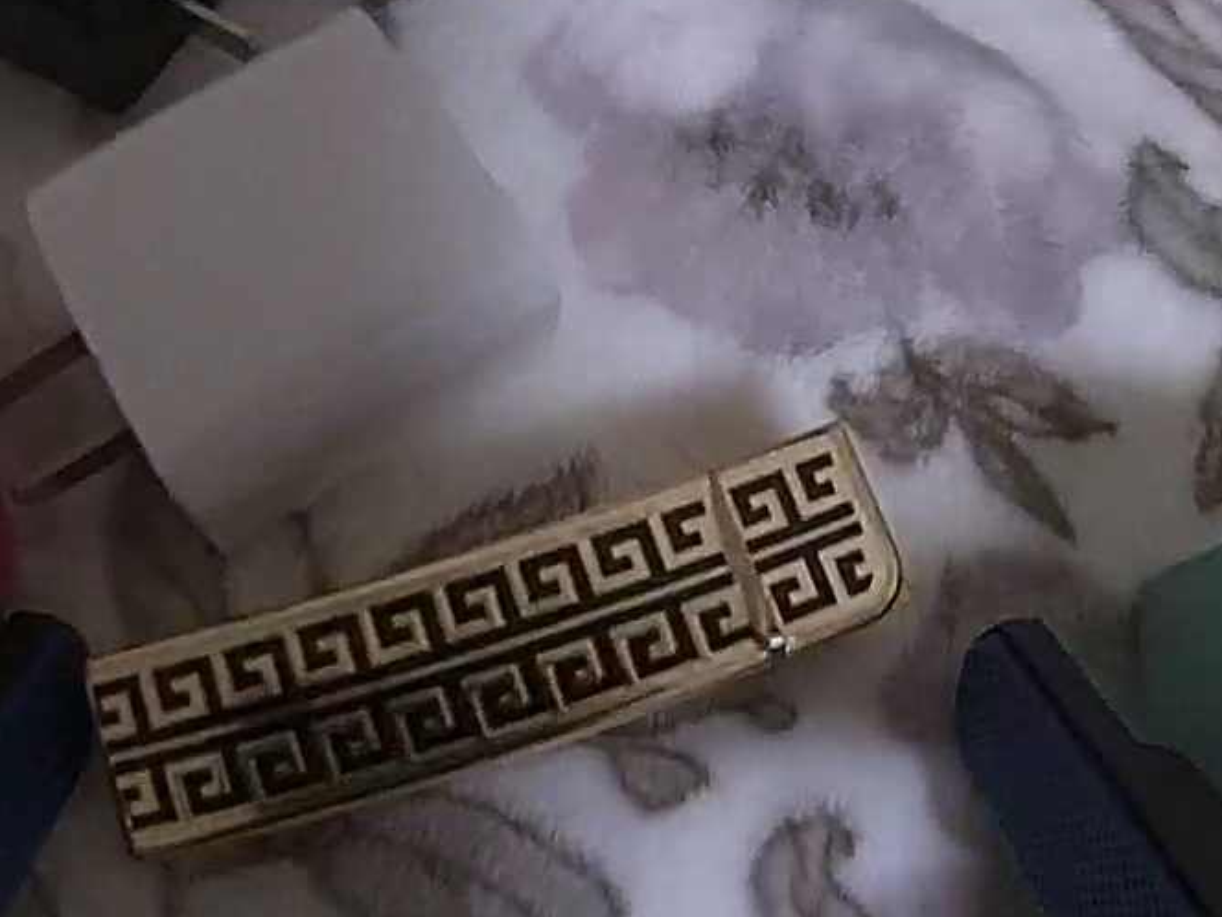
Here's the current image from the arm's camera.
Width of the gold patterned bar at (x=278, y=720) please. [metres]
~0.020 m
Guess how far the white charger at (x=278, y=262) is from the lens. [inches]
~4.1 in
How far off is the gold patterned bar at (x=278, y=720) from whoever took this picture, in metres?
~0.099 m
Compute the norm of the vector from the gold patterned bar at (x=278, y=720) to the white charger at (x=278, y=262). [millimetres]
~43 mm
